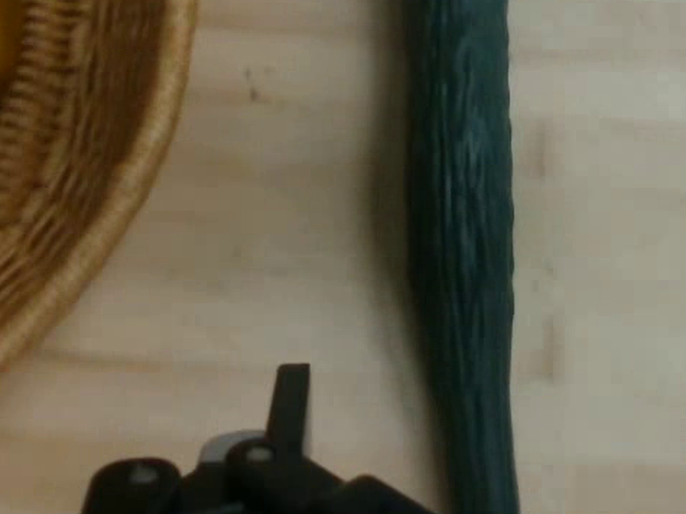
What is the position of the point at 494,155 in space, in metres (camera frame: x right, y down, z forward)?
(0.048, -0.032, 0.276)

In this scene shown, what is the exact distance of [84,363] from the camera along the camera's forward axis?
11.33 inches

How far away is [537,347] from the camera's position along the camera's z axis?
29.6 cm

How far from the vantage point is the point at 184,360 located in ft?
0.95

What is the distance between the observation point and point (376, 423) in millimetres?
288

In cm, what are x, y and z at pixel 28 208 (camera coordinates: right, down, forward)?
(-10.3, -1.6, 28.9)

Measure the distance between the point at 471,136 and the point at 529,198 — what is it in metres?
0.04

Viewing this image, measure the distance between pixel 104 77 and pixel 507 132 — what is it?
137 millimetres

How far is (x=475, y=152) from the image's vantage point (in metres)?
0.27

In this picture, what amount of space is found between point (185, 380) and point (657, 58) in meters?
0.20

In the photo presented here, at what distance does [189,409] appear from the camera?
0.29 metres

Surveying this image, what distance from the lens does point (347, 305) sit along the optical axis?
295 mm

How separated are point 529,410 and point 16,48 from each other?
20.4 cm

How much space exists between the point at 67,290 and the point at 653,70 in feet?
0.72

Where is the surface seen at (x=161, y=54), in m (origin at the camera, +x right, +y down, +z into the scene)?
(-0.048, -0.053, 0.229)

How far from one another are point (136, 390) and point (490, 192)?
0.13m

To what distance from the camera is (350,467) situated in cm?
28.4

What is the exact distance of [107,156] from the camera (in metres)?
0.29
